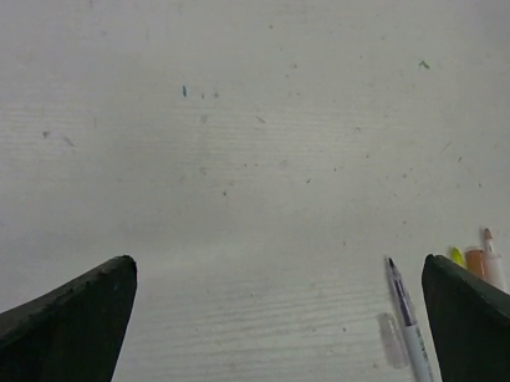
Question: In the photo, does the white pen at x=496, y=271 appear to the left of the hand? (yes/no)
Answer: no

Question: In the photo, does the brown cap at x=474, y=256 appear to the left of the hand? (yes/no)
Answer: no

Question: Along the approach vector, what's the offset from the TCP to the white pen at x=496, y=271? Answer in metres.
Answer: 0.094 m

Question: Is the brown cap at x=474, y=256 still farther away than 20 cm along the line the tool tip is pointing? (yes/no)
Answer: no

